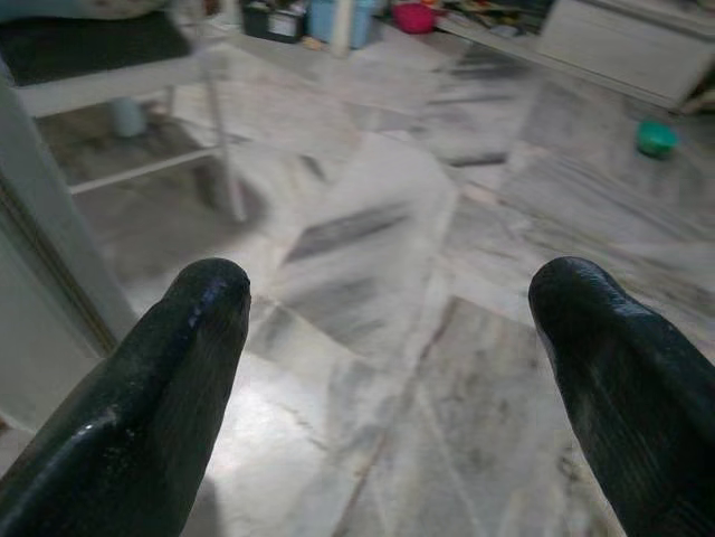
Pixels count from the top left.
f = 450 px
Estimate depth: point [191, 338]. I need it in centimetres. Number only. 7.0
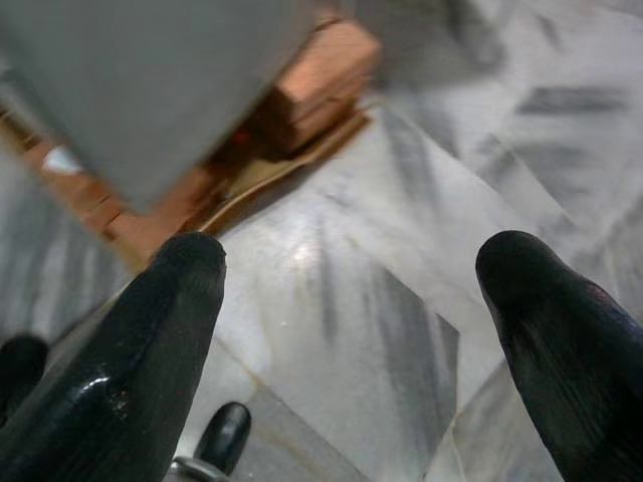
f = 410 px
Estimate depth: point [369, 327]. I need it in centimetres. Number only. 73.0
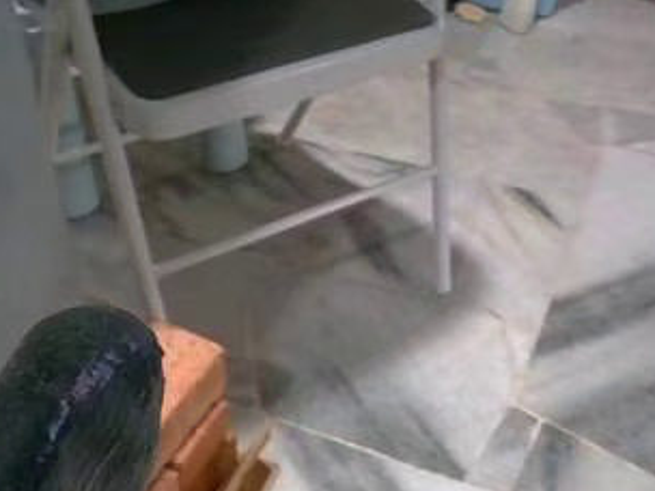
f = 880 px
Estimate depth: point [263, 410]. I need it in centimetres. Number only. 99.6
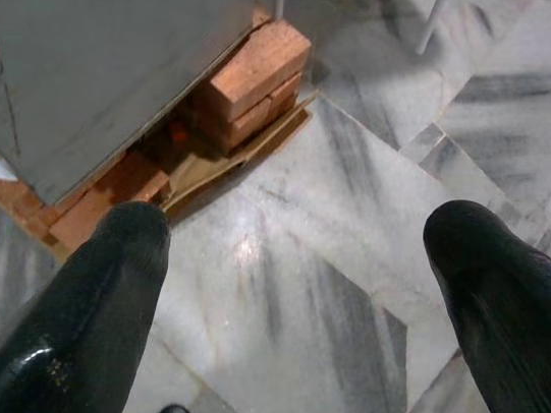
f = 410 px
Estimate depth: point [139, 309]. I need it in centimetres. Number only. 7.9
